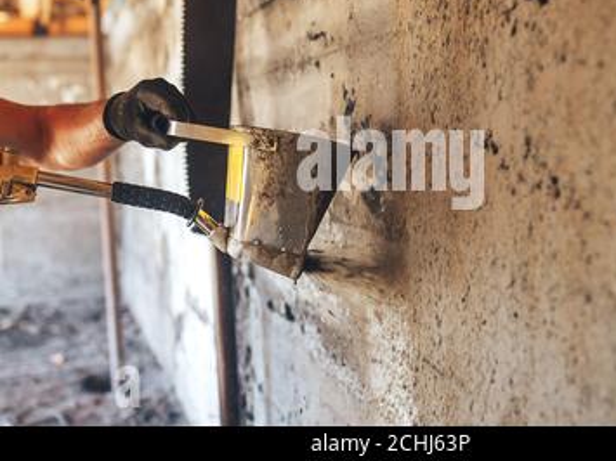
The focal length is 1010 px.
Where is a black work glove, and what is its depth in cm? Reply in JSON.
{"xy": [146, 113], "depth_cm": 161.5}
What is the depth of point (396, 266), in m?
1.612
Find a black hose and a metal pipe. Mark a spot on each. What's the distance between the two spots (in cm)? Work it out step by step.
Black hose: pixel (153, 200), depth ~ 159.9 cm
Metal pipe: pixel (104, 175), depth ~ 398.0 cm
Gap in the image plane ~ 75.6 cm
Depth gap = 398.0 - 159.9 = 238.1 cm
Distance = sqrt(gap in the image plane**2 + depth gap**2) = sqrt(75.6**2 + 238.1**2) = 249.8 cm
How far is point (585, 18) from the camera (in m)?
1.232
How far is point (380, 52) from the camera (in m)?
1.629
